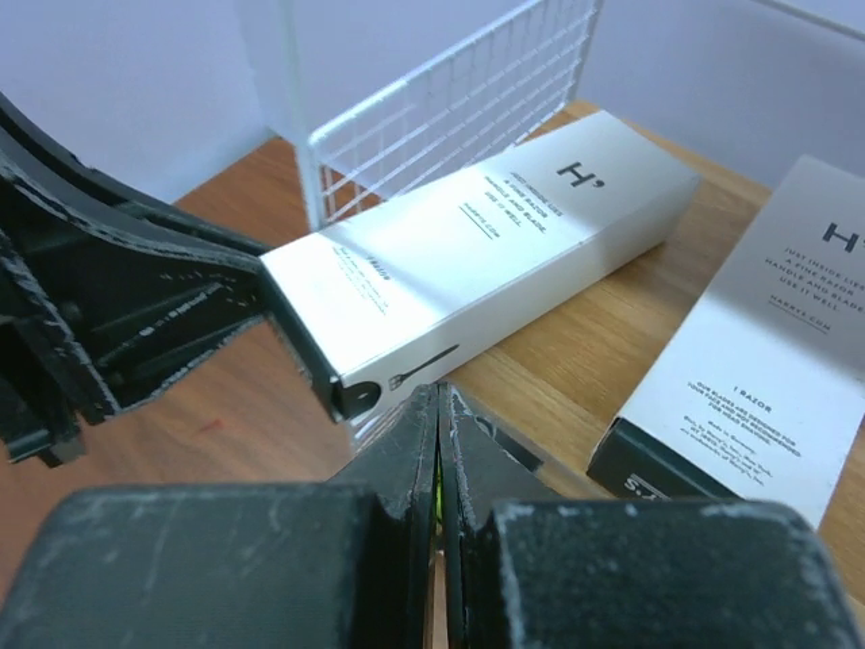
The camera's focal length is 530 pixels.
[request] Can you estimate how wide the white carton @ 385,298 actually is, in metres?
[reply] 0.063m
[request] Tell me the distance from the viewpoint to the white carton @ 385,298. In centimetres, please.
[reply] 16.8cm
